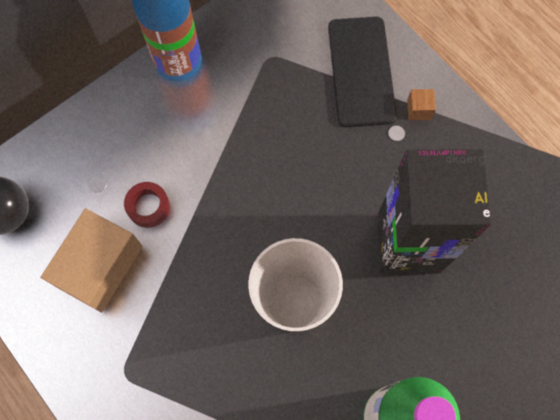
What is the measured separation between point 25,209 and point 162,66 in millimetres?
232

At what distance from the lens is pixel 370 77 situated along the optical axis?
2.781 ft

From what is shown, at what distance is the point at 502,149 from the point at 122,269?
0.471m

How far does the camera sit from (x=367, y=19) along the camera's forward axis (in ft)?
2.862

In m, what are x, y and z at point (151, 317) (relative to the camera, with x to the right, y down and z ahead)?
(-0.145, 0.120, 0.769)

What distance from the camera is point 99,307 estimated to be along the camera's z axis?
75.4cm

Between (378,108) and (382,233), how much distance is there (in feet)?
0.553

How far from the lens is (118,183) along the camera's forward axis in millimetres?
818

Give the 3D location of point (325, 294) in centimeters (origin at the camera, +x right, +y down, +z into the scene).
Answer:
(4.9, 9.1, 73.8)

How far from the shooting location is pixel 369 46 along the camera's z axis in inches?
33.89

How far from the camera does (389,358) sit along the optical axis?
75.4 centimetres

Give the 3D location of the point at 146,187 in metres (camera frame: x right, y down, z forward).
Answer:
(-0.155, -0.027, 0.796)

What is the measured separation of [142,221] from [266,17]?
31.2cm

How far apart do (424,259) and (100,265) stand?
1.125ft

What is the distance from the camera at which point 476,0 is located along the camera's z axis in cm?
161.1

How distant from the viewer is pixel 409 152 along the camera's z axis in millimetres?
610

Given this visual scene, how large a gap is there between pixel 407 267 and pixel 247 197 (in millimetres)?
203

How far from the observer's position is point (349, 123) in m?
0.830
